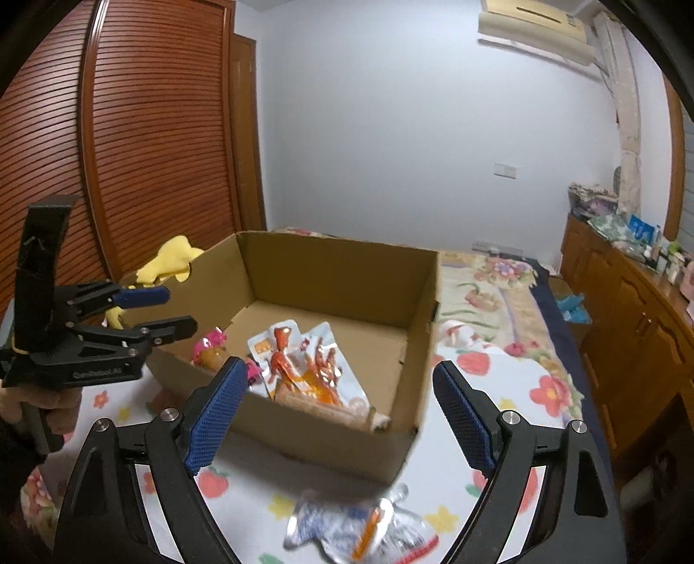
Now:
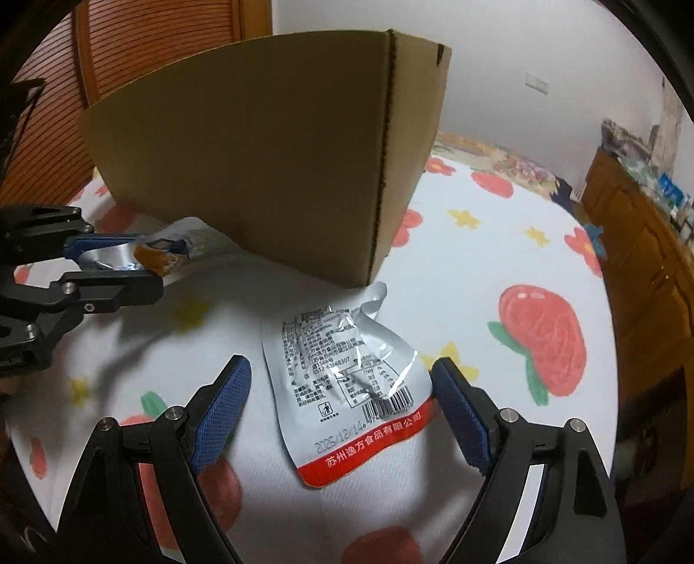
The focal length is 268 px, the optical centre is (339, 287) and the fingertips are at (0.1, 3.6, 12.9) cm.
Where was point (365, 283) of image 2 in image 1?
[391, 482]
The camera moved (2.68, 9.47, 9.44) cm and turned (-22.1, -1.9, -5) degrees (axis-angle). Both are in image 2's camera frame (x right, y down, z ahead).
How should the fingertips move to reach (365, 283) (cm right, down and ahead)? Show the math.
In image 1: (391, 482)
Lens distortion: too large to triangulate
Depth by eye ≈ 13.6 cm
Right of the camera = (x − centre x) × depth ÷ focal length = (365 − 339) × 13.6 ÷ 268 = 1.3 cm
Down from the camera = (y − centre y) × depth ÷ focal length = (283 − 287) × 13.6 ÷ 268 = -0.2 cm
Offset = (right, down, depth) − fingertips = (1.3, -0.2, 13.6) − (0.1, 3.6, 12.9) = (1.2, -3.8, 0.7) cm
Between the fingers? no
